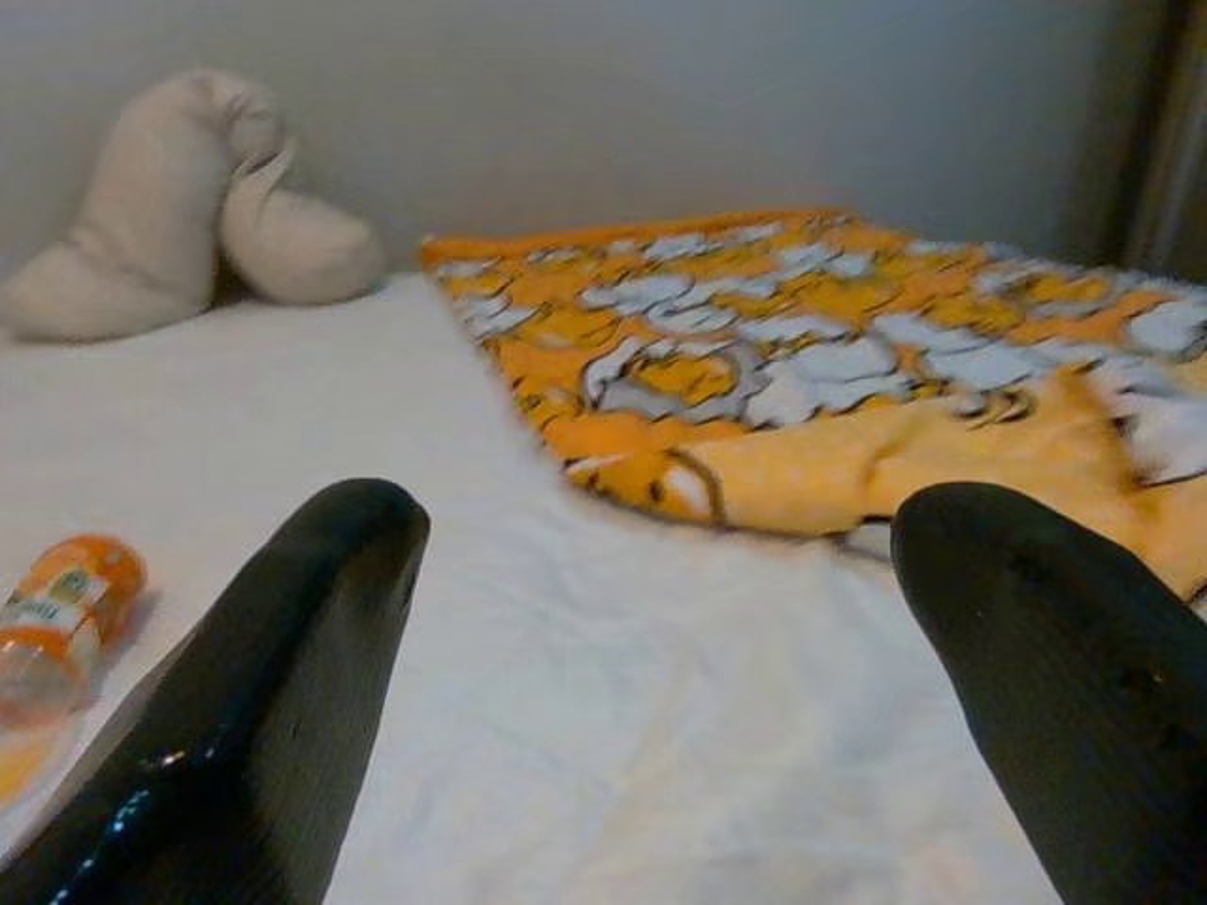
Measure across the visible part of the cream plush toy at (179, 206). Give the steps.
True size ≈ 28.8 cm
Endpoints: (159, 85), (197, 314)
Size in the image = √((197 − 159)² + (314 − 85)²) = 232 px
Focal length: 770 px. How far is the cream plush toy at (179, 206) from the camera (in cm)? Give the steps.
Distance from the camera = focal length × true size ÷ size in the image = 770 × 28.8 ÷ 232 = 95.6 cm
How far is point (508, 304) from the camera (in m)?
0.948
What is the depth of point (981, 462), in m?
0.448
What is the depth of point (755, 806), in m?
0.303
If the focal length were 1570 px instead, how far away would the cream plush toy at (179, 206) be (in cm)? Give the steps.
Distance from the camera = focal length × true size ÷ size in the image = 1570 × 28.8 ÷ 232 = 194.9 cm
